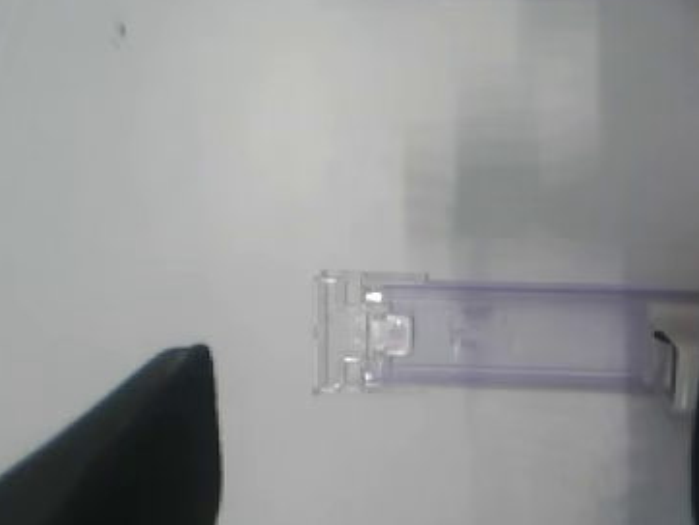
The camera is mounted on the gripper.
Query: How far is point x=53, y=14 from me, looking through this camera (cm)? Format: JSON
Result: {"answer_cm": 30.9}
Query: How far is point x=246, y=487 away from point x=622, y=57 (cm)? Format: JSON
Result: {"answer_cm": 18.8}
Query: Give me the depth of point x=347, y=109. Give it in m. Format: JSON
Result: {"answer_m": 0.303}
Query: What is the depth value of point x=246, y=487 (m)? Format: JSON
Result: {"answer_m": 0.333}
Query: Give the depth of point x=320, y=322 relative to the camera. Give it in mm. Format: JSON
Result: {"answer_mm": 318}
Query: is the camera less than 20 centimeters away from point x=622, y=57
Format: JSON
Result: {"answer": false}
